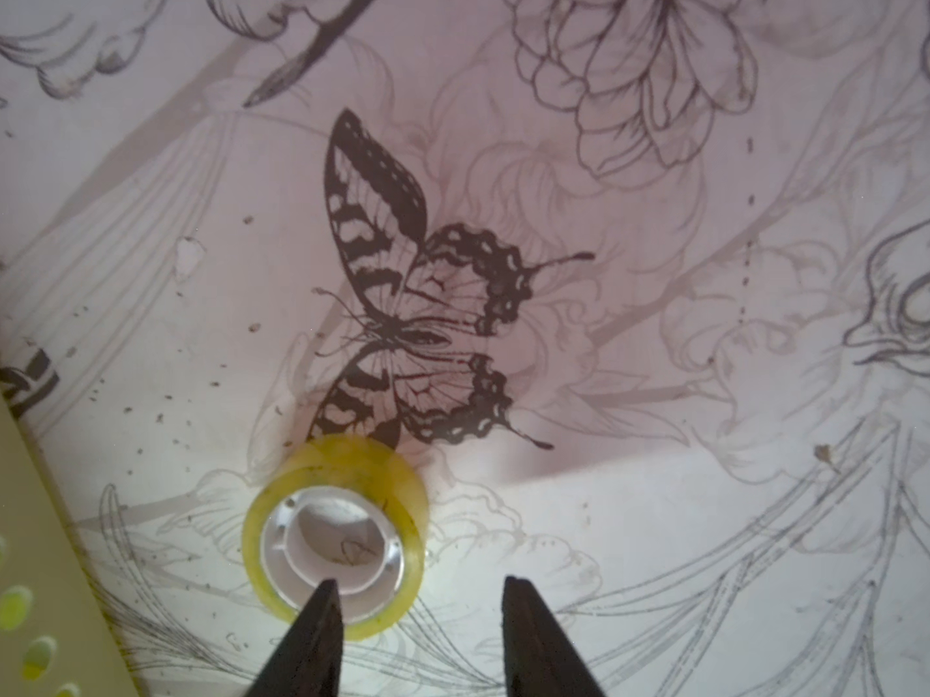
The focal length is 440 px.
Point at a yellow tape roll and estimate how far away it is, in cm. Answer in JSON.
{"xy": [338, 518], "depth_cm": 12.4}
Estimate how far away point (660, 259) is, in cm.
10.1
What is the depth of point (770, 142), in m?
0.093
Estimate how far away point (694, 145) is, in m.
0.095
